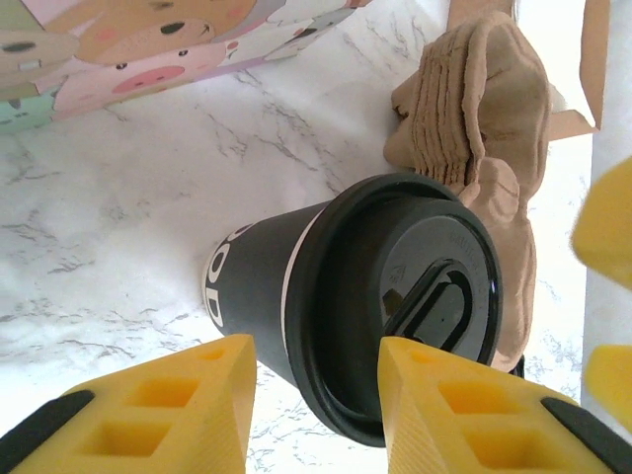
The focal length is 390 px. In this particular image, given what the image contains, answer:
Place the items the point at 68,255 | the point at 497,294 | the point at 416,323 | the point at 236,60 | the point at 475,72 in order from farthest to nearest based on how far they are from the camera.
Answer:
the point at 475,72
the point at 236,60
the point at 68,255
the point at 497,294
the point at 416,323

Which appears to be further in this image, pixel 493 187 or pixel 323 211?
pixel 493 187

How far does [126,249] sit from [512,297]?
22.8 centimetres

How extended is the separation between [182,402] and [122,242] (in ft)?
0.410

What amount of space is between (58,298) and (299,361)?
0.117 meters

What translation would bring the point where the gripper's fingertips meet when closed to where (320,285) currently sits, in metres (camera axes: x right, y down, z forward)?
(0.001, -0.016, 0.013)

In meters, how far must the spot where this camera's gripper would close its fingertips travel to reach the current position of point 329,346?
0.011

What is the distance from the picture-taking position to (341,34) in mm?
261

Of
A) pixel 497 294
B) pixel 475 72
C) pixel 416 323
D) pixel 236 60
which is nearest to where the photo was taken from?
pixel 416 323

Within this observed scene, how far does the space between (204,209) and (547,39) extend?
377 millimetres

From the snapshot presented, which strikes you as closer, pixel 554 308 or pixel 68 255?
pixel 68 255

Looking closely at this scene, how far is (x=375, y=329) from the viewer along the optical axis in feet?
0.332

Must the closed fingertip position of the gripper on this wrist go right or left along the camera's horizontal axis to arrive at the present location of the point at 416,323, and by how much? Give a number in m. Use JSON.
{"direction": "right", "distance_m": 0.028}

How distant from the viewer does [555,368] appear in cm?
46.4

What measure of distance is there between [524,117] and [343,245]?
0.768 ft

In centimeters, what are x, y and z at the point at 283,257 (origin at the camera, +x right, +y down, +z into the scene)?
(-1.0, 0.7, 12.3)

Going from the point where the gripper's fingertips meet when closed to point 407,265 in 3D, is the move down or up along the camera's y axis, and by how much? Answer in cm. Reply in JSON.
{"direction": "up", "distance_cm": 2.1}

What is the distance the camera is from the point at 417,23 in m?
0.312

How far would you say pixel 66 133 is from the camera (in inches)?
6.42

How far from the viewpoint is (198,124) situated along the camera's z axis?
19.9 centimetres

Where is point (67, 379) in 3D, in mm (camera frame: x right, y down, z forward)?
(-104, 61, 161)

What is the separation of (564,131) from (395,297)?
41.9 centimetres

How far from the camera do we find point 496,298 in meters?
0.138

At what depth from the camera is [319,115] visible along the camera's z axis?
248mm

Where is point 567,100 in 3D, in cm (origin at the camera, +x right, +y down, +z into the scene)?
(24.9, -13.4, 37.5)

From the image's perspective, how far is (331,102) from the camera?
0.833 feet
